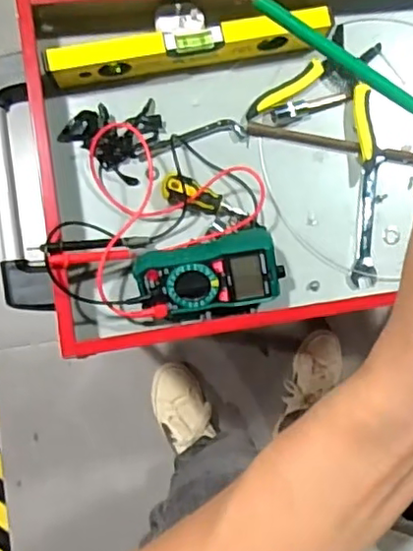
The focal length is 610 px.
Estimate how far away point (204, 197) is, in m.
0.622
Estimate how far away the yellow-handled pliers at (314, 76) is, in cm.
67.6
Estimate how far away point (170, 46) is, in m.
0.618
